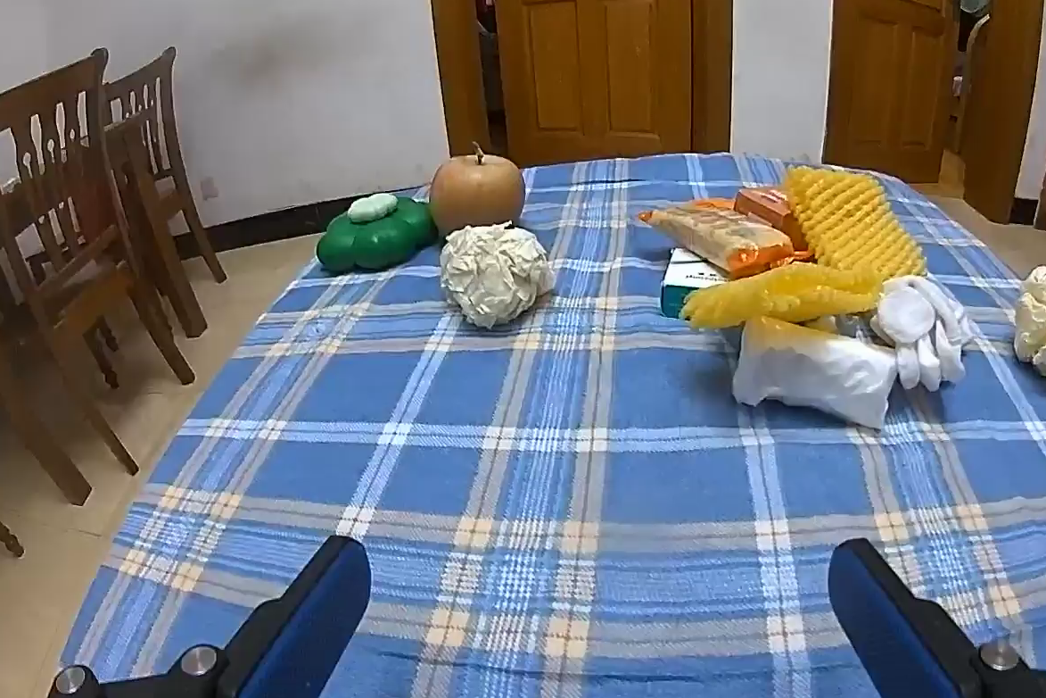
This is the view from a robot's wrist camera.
Which way across the photo must the green pumpkin-shaped box seen at (384, 242) be dragged so that it reaches the white plastic bag seen at (835, 375)? Answer right or left. Right
Thinking about the green pumpkin-shaped box seen at (384, 242), would the white plastic bag seen at (835, 375) need to go farther away from the camera or closer to the camera to end up in the same spot? Farther
In terms of width, is the white plastic bag seen at (835, 375) smaller than 1.6 inches? Yes or no? Yes
vertically in the picture, does the green pumpkin-shaped box seen at (384, 242) go down or up to reach the white plastic bag seen at (835, 375)? Down
